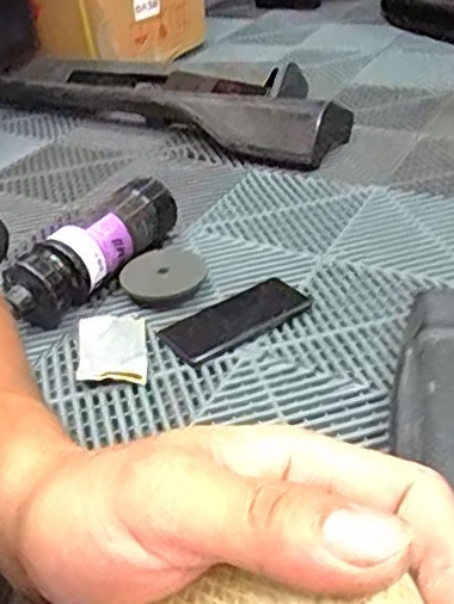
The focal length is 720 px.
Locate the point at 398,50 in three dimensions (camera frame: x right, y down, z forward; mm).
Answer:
(361, -531, 1516)

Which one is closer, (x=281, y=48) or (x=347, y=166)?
(x=347, y=166)

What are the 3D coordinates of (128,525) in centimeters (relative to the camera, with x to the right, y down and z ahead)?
(-2.4, 5.3, 17.2)

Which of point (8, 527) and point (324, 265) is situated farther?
point (324, 265)

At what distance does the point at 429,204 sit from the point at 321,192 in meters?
0.145

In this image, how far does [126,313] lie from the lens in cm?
80.1

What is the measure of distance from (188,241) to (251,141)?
29.5cm

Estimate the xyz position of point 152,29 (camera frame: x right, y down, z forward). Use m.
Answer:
(-0.160, -0.586, 1.524)

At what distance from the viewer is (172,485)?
171 millimetres

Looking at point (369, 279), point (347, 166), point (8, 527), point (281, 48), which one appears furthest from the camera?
point (281, 48)

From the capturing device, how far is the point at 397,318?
0.747 metres

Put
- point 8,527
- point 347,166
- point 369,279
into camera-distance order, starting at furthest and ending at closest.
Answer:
point 347,166
point 369,279
point 8,527

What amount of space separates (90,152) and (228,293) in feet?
1.646

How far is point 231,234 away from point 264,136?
260 millimetres

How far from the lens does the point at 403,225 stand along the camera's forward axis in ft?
3.051

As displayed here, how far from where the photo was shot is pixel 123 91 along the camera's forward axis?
4.237 ft

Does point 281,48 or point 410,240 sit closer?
point 410,240

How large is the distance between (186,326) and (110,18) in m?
0.836

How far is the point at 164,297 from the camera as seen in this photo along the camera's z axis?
801mm

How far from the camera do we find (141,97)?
1.261m

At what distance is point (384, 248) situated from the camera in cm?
90.0

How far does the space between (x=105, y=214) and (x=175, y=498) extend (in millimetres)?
682

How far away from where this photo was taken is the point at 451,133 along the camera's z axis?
44.07 inches
